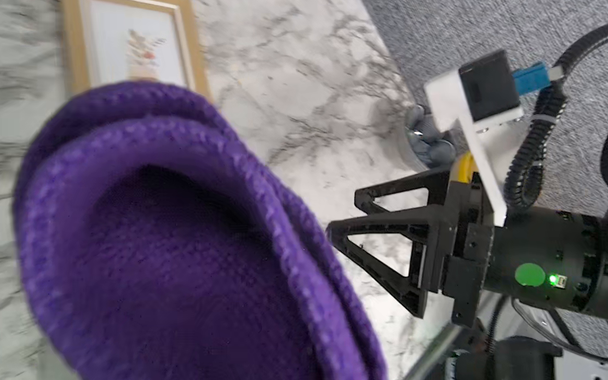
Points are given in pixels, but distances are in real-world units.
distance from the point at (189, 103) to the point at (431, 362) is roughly 0.56 metres
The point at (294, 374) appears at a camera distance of 0.07 metres.
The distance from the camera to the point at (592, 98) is 0.55 metres.
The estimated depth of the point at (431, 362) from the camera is 0.53 metres.
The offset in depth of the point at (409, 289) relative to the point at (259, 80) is -0.26 metres.
